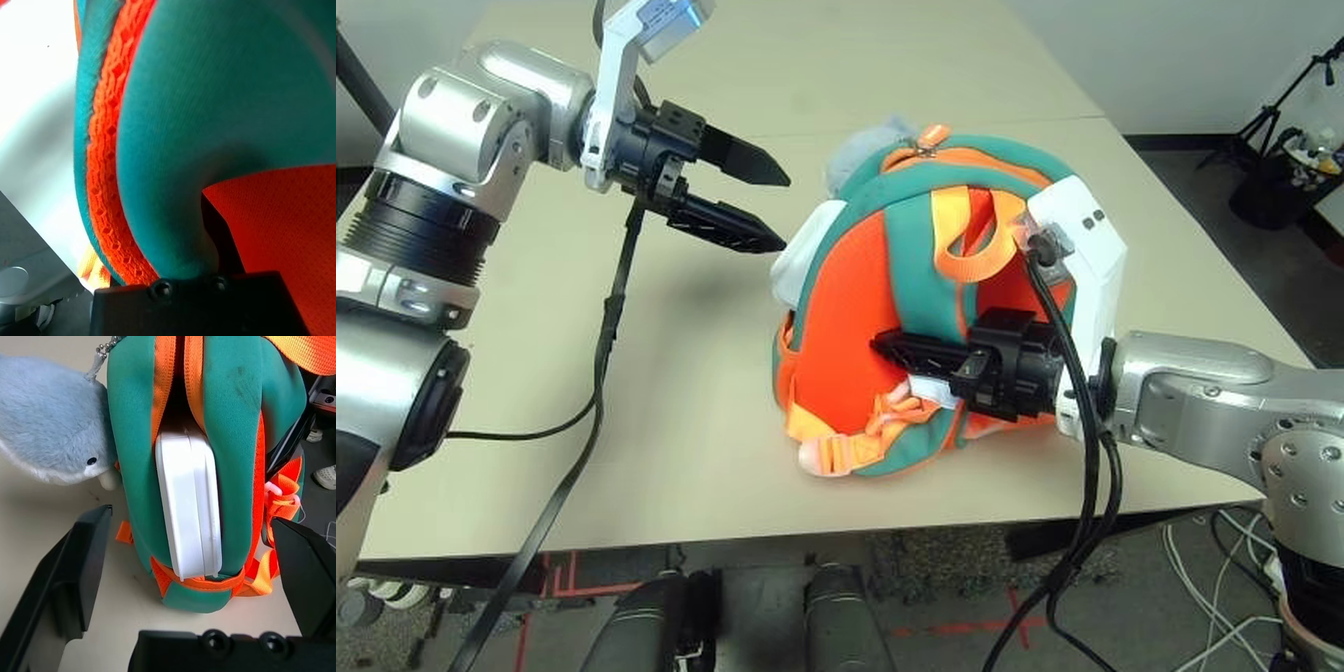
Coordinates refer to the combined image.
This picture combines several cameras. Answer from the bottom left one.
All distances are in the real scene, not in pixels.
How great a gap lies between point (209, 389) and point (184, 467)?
0.125ft

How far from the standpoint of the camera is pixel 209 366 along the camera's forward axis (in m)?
0.130

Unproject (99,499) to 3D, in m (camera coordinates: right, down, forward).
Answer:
(-0.077, -0.005, 0.323)

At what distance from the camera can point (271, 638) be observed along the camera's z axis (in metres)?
0.062

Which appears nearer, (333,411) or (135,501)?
(135,501)

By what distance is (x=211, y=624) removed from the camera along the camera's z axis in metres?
0.288

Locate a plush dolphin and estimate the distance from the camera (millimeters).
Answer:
[35, 428], 140 millimeters

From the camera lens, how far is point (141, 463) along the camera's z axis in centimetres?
14.9

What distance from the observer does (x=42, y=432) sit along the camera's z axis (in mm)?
141

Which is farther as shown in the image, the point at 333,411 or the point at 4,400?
the point at 333,411

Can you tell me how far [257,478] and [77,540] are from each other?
0.365ft

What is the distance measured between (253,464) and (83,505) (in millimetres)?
216

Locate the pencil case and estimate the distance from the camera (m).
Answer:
(187, 502), 0.147 m

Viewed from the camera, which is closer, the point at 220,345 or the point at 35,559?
the point at 220,345

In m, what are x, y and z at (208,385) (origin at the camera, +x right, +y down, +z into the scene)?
(0.018, -0.055, 0.131)

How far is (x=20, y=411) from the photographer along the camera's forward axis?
0.457 feet

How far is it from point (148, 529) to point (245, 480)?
6.2 centimetres

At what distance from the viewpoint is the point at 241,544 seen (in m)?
0.175

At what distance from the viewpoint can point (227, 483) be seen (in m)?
0.150
